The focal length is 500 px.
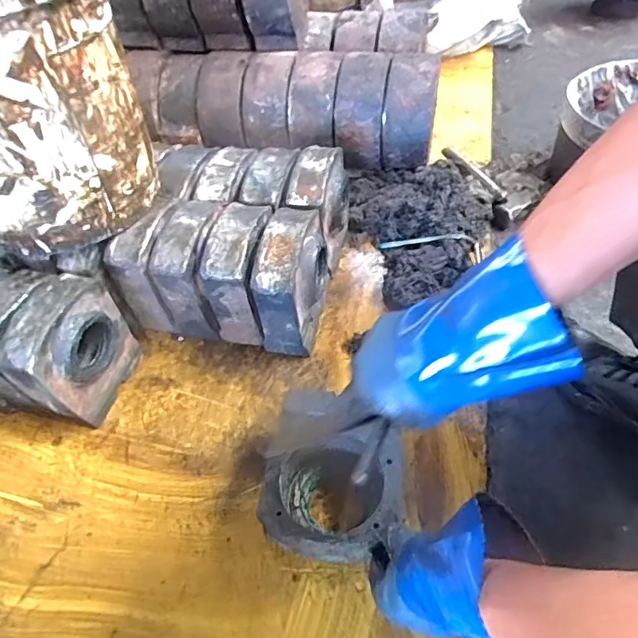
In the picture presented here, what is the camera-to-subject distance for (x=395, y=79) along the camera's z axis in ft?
2.997

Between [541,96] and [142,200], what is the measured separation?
102.2 cm

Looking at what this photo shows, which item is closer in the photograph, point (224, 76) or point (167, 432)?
point (167, 432)

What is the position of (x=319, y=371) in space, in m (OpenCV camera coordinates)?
(0.001, 0.080, 0.757)

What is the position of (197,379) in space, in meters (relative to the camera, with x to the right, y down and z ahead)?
(-0.186, 0.093, 0.768)

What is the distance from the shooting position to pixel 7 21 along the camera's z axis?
48.8cm

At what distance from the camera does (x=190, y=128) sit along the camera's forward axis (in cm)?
102.6

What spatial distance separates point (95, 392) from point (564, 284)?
24.77 inches

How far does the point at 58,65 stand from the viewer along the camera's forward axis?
54.3cm

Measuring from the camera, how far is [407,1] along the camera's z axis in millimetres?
1384

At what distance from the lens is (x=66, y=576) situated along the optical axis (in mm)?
597

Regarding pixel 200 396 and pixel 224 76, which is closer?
pixel 200 396

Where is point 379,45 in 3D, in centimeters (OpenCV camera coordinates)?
(12.8, -57.9, 105.9)

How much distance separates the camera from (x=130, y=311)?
2.610ft

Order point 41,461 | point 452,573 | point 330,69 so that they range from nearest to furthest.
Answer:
point 452,573 < point 41,461 < point 330,69

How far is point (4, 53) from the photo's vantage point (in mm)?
505

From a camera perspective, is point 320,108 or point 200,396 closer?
point 200,396

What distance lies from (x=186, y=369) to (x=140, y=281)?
15.4cm

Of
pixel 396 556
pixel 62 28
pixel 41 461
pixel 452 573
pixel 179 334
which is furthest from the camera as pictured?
pixel 179 334

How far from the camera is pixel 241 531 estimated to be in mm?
610

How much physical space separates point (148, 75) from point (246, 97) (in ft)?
0.713

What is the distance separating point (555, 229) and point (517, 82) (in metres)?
1.184

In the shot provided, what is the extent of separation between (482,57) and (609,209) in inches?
53.22
